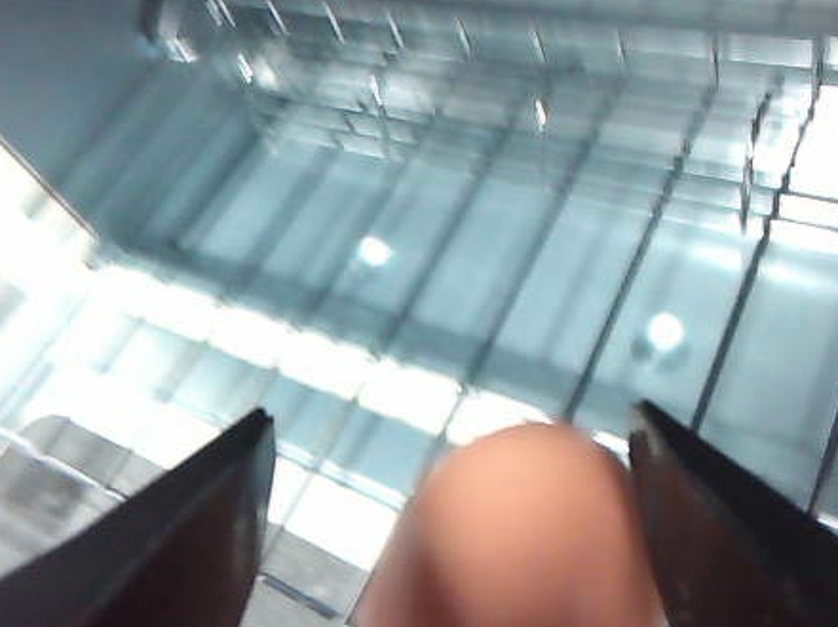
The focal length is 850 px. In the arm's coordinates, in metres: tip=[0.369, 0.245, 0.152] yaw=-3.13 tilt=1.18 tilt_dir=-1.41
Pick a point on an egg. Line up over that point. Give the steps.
Egg: at (506, 555)
Spot straight below the gripper: (468, 450)
Gap right in the image ≈ 0.006 m
Gap up in the image ≈ -0.018 m
Image right, in the arm's axes = (cos(yaw), sin(yaw)) = (cos(-3.13), sin(-3.13)) = (-1.000, -0.012)
Image up, in the arm's axes = (-sin(yaw), cos(yaw)) = (0.012, -1.000)
Move = gap right × image right + gap up × image up = 0.006 × (-1.000, -0.012) + (-0.018) × (0.012, -1.000) = (-0.006, 0.018) m
Target = tip + move = (0.369, 0.245) + (-0.006, 0.018) = (0.363, 0.263) m
Distance to move = √((-0.006)² + 0.018²) = 0.019 m
Lined up to begin with (within 0.02 m)? 0.019 < 0.02, so yes
